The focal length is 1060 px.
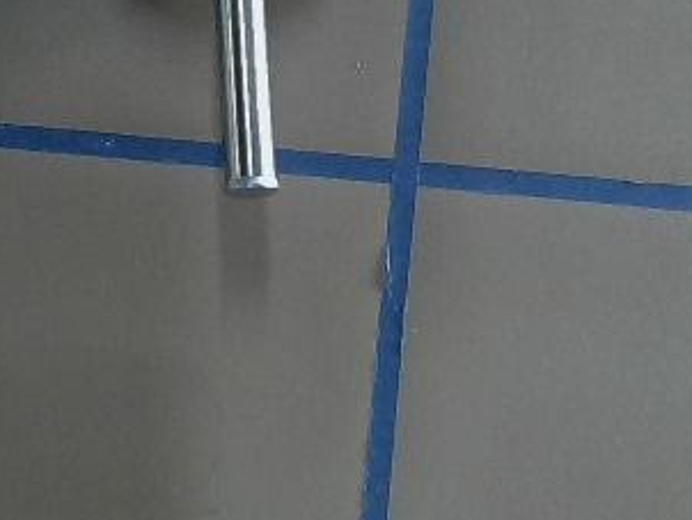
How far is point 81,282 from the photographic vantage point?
0.409 m

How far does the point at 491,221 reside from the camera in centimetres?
42.0

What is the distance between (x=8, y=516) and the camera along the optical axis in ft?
1.327

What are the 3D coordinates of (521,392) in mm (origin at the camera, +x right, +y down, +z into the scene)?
(67, 51, 418)

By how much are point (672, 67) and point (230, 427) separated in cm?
22.3

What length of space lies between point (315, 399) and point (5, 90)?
6.80 inches

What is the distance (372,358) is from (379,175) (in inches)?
2.81

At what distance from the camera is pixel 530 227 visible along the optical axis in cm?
42.1

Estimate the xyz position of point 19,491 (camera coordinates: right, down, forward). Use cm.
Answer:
(-12.6, 9.0, 40.5)

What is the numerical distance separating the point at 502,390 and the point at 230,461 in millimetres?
108

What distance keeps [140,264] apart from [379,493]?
127 millimetres

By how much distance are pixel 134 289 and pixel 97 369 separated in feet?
0.112

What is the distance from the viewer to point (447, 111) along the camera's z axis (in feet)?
1.378

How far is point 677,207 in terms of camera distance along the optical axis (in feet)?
1.391

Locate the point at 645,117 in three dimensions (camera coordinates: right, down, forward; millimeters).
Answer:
(116, -56, 425)

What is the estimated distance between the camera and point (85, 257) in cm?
40.9

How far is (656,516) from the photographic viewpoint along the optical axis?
42.0 cm

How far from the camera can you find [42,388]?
1.334 ft
